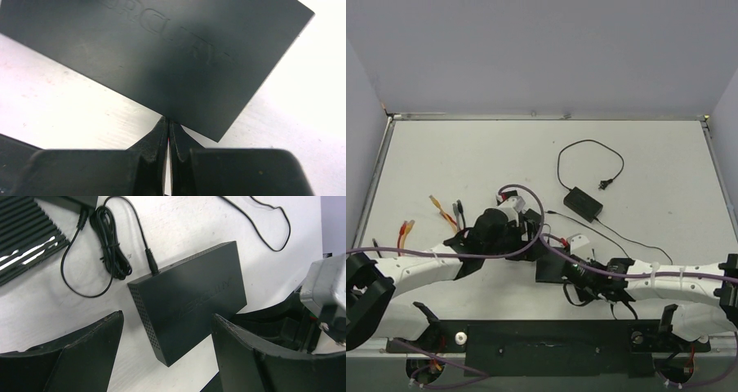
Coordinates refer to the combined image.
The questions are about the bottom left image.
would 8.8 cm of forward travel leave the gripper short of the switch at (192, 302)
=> No.
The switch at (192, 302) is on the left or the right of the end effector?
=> right
